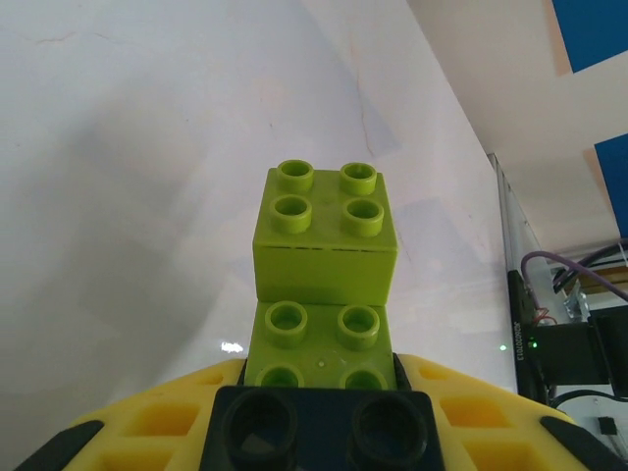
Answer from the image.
Camera distance of the small black brick @ (324, 427)? [centimetres] Tell me briefly.
5.8 cm from the camera.
What distance separates pixel (552, 98) from the camera? [centimetres] Tell me briefly.
I'd say 51.5 cm.
Quick one: depth of pixel (400, 37)? [centimetres] Tell me briefly.
36.5 cm from the camera.
For this image, determine the depth of pixel (497, 179). [centimetres] Tell me briefly.
Somewhere near 56.2 cm.
What distance is there between the small black brick @ (324, 427) and pixel (572, 284)? [centimetres] Tell me briefly.
Approximately 89.5 cm.
what's the real distance pixel (552, 98) to pixel (108, 190)
[centimetres] Tell me briefly.
58.3 cm or so.
Estimate the camera's range to pixel (159, 238). [centimetres] Tell me briefly.
Estimated at 11.6 cm.
